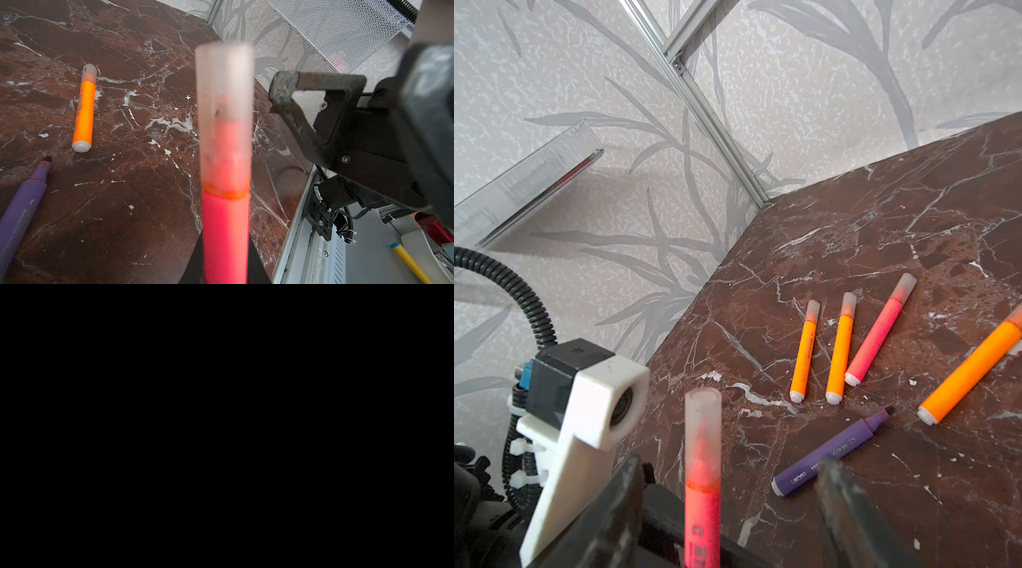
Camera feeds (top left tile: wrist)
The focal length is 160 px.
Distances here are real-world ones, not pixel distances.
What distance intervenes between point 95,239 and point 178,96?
9.70 inches

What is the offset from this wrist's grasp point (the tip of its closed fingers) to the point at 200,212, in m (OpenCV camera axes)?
(-0.034, 0.039, 0.120)

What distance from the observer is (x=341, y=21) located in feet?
1.618

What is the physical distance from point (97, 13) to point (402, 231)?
3.420 feet

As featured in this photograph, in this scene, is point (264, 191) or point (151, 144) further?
point (264, 191)

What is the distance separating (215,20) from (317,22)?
461 millimetres

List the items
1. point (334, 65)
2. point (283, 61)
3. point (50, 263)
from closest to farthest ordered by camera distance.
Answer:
1. point (50, 263)
2. point (334, 65)
3. point (283, 61)

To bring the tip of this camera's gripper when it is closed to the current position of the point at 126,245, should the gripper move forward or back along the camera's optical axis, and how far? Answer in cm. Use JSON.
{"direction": "forward", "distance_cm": 6.1}

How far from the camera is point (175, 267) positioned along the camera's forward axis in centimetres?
16.7

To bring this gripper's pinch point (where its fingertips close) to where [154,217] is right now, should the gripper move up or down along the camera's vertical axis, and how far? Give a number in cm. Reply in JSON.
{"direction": "down", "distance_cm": 3.0}

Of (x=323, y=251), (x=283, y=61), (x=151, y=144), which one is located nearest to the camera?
(x=151, y=144)

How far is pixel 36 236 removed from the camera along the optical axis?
0.422 feet

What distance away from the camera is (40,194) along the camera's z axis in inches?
5.40

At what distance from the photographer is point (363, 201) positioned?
312 millimetres

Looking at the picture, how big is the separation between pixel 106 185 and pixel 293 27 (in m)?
0.620

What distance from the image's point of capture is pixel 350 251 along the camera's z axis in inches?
13.72

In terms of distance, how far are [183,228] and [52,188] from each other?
0.133 m

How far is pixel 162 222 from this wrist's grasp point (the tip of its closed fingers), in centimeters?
12.1

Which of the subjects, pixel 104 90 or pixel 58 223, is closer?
pixel 58 223

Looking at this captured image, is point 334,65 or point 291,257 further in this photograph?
point 334,65

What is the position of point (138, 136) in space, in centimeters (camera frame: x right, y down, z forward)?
(-12.4, -0.6, 22.6)

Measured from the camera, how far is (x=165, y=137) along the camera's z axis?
25.0cm

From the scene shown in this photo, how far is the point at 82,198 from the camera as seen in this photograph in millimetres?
157

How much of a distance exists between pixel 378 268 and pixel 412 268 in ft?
0.565

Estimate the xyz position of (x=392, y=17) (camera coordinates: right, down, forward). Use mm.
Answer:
(452, -315, 434)

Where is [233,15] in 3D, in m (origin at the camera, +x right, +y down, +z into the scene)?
(0.032, -0.525, 0.711)

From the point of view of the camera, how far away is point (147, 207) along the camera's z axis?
7.19 inches
